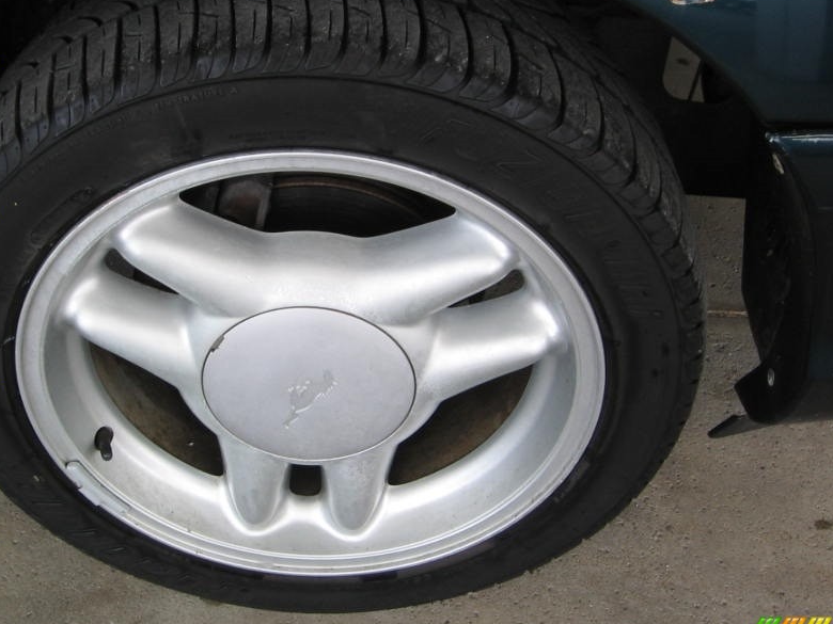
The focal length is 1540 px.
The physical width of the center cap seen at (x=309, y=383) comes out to 0.6 feet.
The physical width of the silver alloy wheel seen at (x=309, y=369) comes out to 1.6 feet.
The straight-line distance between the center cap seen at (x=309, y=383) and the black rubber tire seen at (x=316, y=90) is 0.9 feet.
